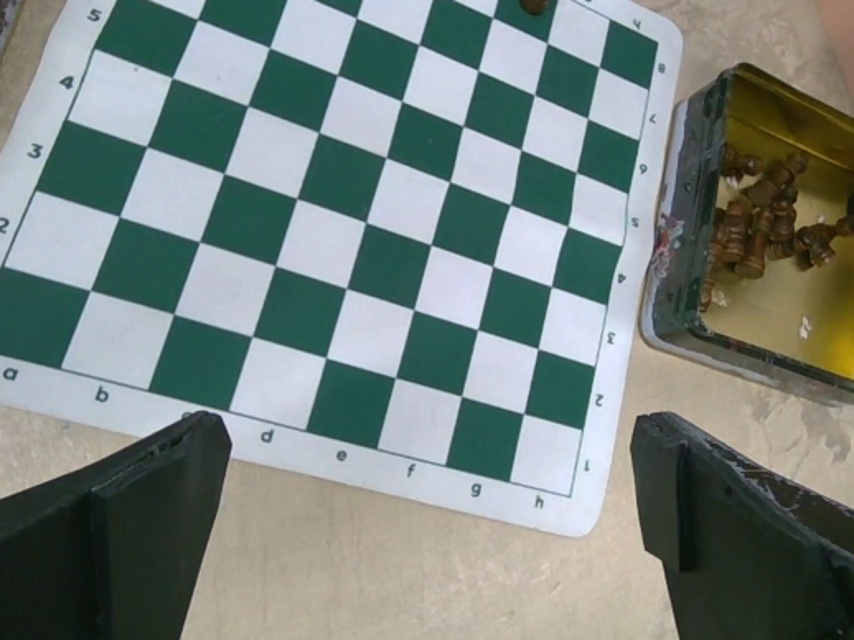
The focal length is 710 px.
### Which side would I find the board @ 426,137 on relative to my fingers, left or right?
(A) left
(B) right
A

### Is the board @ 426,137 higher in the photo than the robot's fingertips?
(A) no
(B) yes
B

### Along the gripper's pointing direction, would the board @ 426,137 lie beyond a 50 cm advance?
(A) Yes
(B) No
B

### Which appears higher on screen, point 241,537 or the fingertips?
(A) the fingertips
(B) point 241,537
A

